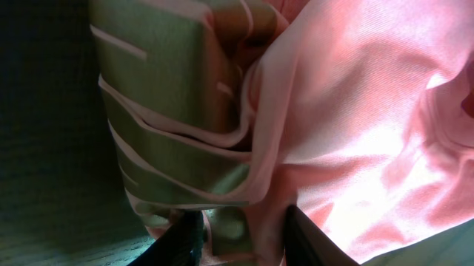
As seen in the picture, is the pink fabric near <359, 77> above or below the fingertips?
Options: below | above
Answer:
above
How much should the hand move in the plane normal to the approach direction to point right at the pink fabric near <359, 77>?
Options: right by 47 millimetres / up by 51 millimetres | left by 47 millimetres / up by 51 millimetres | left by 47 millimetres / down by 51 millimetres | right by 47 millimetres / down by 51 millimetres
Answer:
right by 47 millimetres / up by 51 millimetres
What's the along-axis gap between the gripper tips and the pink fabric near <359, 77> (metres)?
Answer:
0.021 metres
